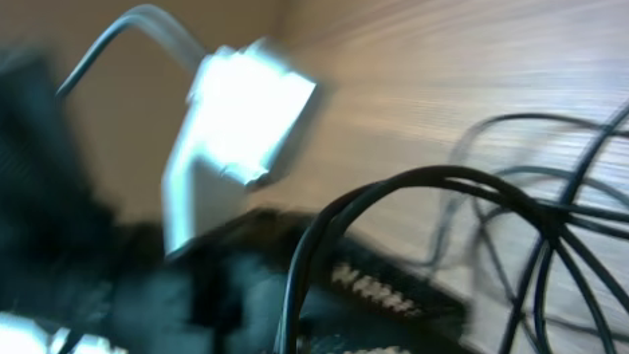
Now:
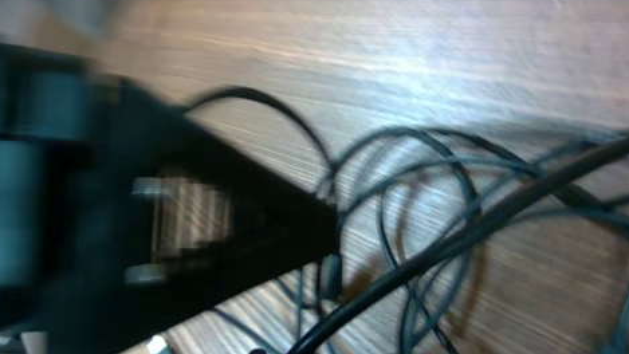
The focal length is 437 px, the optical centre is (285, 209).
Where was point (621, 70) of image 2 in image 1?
out of view
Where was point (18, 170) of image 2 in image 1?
moved
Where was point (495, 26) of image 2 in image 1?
[575, 108]
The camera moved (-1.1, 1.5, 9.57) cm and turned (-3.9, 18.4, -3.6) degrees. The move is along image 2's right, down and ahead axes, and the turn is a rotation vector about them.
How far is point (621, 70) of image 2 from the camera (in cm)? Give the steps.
Same point in image 1: out of view, so can't triangulate
Depth ~ 16.7 cm
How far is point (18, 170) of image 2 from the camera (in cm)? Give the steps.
Same point in image 1: it moved, so can't triangulate
Depth ~ 8.7 cm
